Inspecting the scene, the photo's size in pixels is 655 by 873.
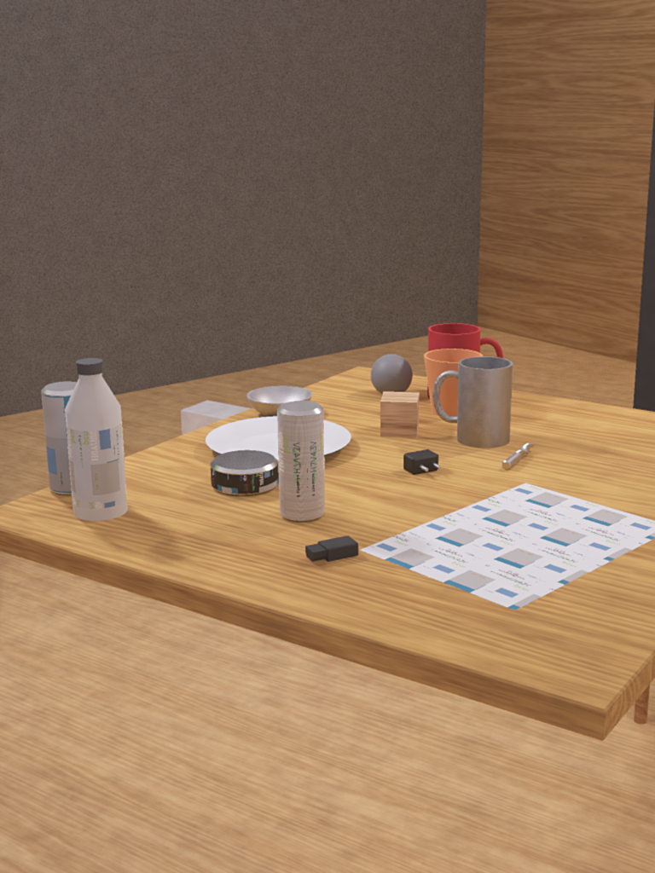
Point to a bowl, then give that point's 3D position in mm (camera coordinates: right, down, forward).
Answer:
[275, 397], at (-79, -60, 1807)

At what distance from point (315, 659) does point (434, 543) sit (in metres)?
1.57

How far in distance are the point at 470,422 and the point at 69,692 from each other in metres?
1.45

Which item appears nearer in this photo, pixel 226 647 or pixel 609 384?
pixel 226 647

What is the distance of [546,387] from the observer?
5.11m

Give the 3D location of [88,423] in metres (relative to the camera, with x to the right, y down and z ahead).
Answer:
(-0.272, -0.015, 1.333)

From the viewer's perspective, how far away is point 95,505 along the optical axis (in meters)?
1.36

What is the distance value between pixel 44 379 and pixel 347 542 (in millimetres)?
3798

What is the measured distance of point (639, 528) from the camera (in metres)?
1.33

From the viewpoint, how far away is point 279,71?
517.8 cm

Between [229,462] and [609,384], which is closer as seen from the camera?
[229,462]

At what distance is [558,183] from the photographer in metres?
5.66

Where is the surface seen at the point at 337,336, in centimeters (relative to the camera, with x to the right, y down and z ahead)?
(4.8, -48.9, 573.2)

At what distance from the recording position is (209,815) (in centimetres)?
222.6

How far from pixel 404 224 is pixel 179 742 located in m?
3.83

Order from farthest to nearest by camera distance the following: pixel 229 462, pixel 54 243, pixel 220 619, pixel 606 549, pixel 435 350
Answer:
pixel 54 243, pixel 435 350, pixel 229 462, pixel 606 549, pixel 220 619

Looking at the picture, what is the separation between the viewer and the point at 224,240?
521.5 cm

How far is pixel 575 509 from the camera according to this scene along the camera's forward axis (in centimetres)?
138.6
